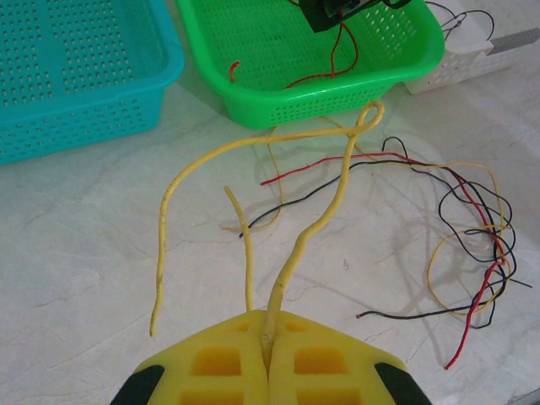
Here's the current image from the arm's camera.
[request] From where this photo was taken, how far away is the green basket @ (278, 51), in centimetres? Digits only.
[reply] 43.6
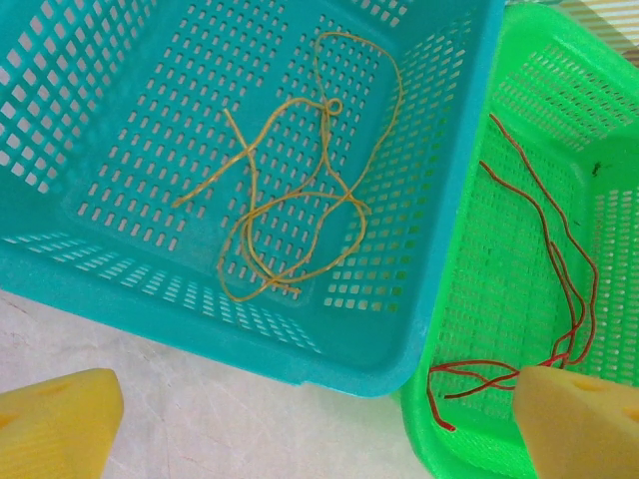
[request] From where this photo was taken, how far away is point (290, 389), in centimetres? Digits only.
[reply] 29.3
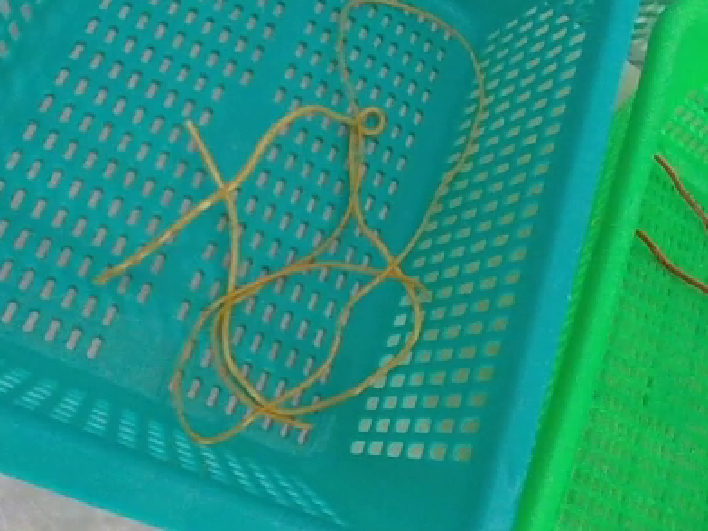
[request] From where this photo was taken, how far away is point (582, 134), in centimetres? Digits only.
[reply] 29.5
